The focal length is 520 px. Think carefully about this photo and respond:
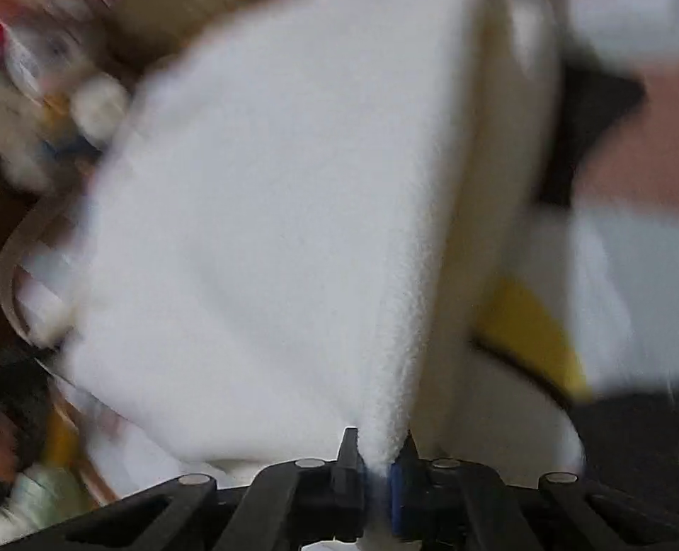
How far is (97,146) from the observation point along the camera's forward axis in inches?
37.38

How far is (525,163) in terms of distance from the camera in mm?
208

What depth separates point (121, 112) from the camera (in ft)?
3.066

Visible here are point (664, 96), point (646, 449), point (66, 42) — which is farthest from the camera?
point (66, 42)

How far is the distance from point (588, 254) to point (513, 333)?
0.043 metres

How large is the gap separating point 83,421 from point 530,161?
49.6cm

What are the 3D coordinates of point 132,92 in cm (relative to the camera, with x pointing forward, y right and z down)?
(102.7, -44.4, -39.7)

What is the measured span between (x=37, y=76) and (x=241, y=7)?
0.487 meters

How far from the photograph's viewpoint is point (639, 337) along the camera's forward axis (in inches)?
6.29

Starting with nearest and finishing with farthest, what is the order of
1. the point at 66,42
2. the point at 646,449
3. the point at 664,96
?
the point at 646,449, the point at 664,96, the point at 66,42

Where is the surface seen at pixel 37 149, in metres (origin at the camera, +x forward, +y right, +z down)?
(0.958, -0.631, -0.275)

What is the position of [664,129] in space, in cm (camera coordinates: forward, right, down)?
(17.9, 12.9, -6.2)

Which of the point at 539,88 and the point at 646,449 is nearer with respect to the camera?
the point at 646,449

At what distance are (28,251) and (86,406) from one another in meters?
0.595

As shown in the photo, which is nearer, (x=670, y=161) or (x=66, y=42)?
(x=670, y=161)

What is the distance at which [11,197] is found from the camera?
970 mm

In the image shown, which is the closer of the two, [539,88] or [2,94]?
[539,88]

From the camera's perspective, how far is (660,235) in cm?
16.6

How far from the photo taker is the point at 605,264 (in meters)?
0.180

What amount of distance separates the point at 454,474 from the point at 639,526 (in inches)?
1.47

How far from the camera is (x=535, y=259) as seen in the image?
0.204 m

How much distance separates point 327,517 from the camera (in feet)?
0.295

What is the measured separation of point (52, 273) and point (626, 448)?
3.421 ft
